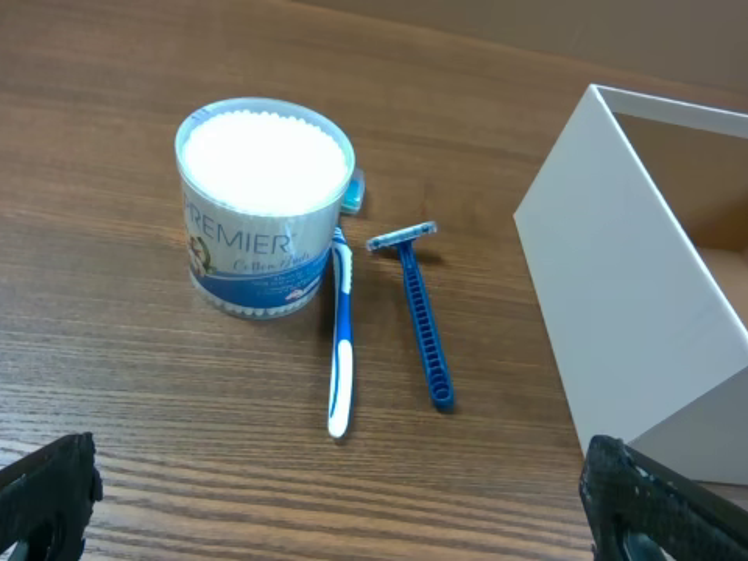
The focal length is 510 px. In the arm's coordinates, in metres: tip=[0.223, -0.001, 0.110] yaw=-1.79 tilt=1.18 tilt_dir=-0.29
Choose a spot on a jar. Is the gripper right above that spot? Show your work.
Jar: at (267, 209)
Going straight down, the gripper lands: below the image
Error right in the image ≈ -0.024 m
Error up in the image ≈ 0.121 m
Image right, in the arm's axes = (cos(yaw), sin(yaw)) = (cos(-1.79), sin(-1.79)) = (-0.217, -0.976)
Image up, in the arm's axes = (-sin(yaw), cos(yaw)) = (0.976, -0.217)
Move = error right · image right + error up · image up = -0.024 · (-0.217, -0.976) + 0.121 · (0.976, -0.217) = (0.123, -0.003) m
Target = tip + move = (0.223, -0.001) + (0.123, -0.003) = (0.346, -0.004) m
Distance to move = √(0.123² + (-0.003)²) = 0.123 m
Lined up (within 0.02 m)? 0.123 ≥ 0.02, so no
